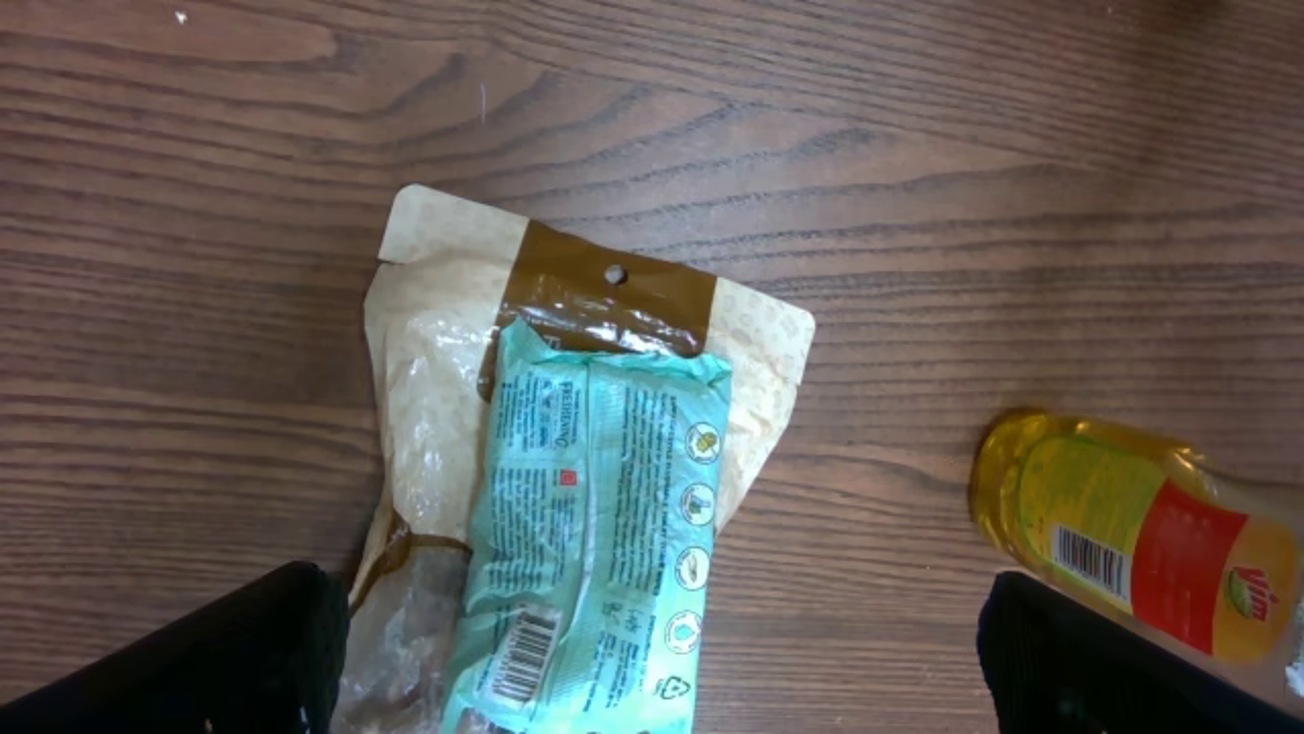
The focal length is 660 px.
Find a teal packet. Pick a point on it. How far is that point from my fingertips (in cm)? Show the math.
Where the fingertips would meet: pixel (647, 603), depth ≈ 9.5 cm
Teal packet: pixel (604, 439), depth ≈ 20.0 cm
Forward = object depth − fingertip depth = 20.0 − 9.5 = 10.5 cm
Right of the fingertips ≈ -1.4 cm
Down from the fingertips ≈ -1.3 cm
Distance = √(forward² + right² + down²) = √(10.5² + (-1.4)² + (-1.3)²) = 10.7 cm
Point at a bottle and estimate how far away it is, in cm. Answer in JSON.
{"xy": [1152, 537], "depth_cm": 20.8}
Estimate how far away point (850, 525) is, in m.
0.27
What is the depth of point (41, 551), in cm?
21.7
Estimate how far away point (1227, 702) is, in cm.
6.0
